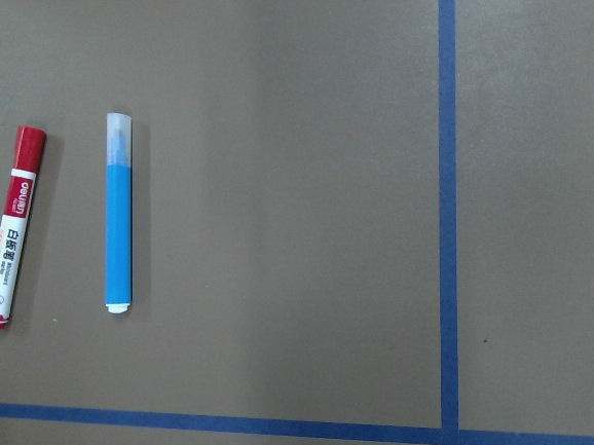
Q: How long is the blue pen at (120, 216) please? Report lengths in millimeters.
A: Roughly 135mm
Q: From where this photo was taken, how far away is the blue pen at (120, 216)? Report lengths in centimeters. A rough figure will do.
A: Roughly 32cm
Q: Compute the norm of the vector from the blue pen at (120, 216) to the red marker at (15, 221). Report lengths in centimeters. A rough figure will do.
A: Roughly 8cm
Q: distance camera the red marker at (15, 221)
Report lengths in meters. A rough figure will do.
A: Roughly 0.33m
